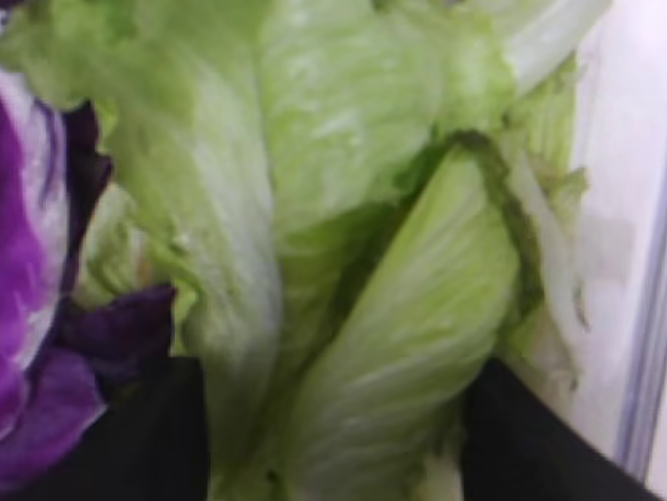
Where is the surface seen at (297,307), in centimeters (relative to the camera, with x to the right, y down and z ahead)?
(-0.5, 0.8, 10.4)

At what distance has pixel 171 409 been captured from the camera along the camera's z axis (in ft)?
0.326

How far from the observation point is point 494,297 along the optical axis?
0.330 ft

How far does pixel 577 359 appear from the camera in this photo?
0.109 meters

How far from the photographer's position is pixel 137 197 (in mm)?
112

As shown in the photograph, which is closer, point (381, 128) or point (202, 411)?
point (381, 128)

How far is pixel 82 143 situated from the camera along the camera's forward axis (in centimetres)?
12.5

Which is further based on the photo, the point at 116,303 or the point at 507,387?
the point at 116,303

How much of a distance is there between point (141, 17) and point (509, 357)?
0.071m

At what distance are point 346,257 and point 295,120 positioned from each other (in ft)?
0.066

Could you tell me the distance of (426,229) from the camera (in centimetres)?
9.8

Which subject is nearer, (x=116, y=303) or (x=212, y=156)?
(x=212, y=156)

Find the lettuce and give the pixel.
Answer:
[347,269]

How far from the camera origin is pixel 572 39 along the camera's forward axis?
0.109 m

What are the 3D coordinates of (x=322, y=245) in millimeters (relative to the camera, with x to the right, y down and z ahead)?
(-2, -1, 98)

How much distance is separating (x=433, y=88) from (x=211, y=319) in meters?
0.049

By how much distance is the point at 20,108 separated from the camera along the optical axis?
120 millimetres

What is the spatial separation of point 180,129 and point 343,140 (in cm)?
2.4
